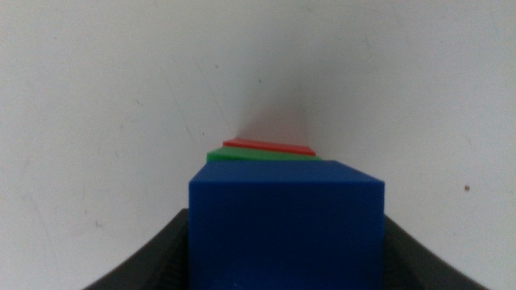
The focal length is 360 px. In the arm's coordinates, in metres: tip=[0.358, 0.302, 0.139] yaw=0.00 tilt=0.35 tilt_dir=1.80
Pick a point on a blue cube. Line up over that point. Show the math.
Blue cube: pixel (286, 225)
Spot straight below the gripper: (278, 241)
Gap right in the image ≈ 0.003 m
Gap up in the image ≈ 0.009 m
Image right, in the arm's axes = (cos(yaw), sin(yaw)) = (cos(0.00), sin(0.00)) = (1.000, 0.000)
Image up, in the arm's axes = (-sin(yaw), cos(yaw)) = (0.000, 1.000)
Move = gap right × image right + gap up × image up = 0.003 × (1.000, 0.000) + 0.009 × (0.000, 1.000) = (0.003, 0.009) m
New position = tip + move = (0.358, 0.302) + (0.003, 0.009) = (0.361, 0.311) m
Distance to move = √(0.003² + 0.009²) = 0.009 m
Lined up already (within 0.02 m)? 0.009 < 0.02, so yes
